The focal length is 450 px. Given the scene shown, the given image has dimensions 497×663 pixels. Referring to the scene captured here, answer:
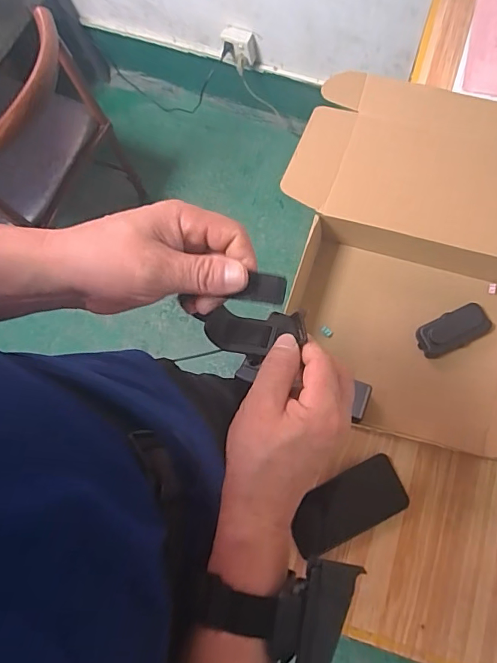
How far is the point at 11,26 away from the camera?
3.915ft

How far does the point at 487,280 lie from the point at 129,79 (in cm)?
144.6

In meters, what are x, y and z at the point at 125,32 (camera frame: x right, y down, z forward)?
(-0.357, -0.924, 1.395)

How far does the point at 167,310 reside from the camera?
1441 millimetres

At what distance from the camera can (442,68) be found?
28.93 inches

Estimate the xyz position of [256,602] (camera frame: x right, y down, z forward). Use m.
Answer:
(0.010, 0.169, 0.301)

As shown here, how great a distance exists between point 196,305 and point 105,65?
1.564 m

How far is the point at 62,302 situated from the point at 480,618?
0.625m

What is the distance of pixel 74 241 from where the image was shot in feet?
1.012

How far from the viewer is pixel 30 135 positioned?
3.695ft

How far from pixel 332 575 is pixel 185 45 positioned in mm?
1493

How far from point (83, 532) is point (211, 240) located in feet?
0.609

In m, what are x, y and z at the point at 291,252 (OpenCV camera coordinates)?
(0.157, -0.265, 1.436)

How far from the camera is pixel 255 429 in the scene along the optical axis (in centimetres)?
31.4

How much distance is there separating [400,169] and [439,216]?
0.125m

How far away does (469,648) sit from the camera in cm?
56.4

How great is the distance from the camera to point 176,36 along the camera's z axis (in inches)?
52.43

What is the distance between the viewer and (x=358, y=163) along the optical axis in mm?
694
